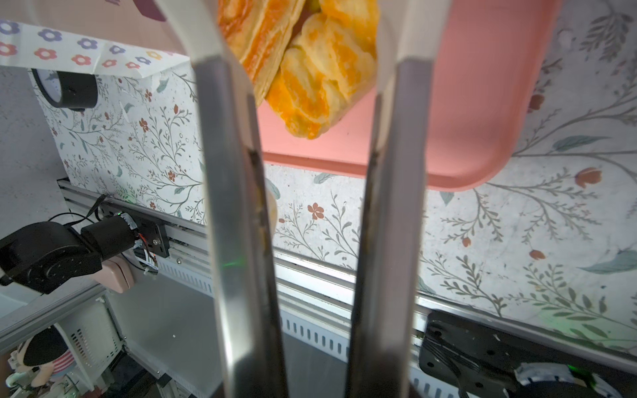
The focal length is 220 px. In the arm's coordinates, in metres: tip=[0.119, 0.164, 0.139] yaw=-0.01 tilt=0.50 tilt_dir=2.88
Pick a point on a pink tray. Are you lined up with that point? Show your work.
Pink tray: at (496, 36)
Where the gripper would land: (380, 206)
Error right in the image ≈ 0.059 m
Error up in the image ≈ 0.118 m
Image right, in the arm's axes = (cos(yaw), sin(yaw)) = (cos(-0.01), sin(-0.01)) = (1.000, -0.010)
Image up, in the arm's axes = (-sin(yaw), cos(yaw)) = (0.010, 1.000)
Move = error right × image right + error up × image up = 0.059 × (1.000, -0.010) + 0.118 × (0.010, 1.000) = (0.060, 0.117) m
New position = tip + move = (0.119, 0.164) + (0.060, 0.117) = (0.179, 0.281) m
Distance to move = √(0.060² + 0.117²) = 0.131 m
Lined up (within 0.02 m)? 0.131 ≥ 0.02, so no
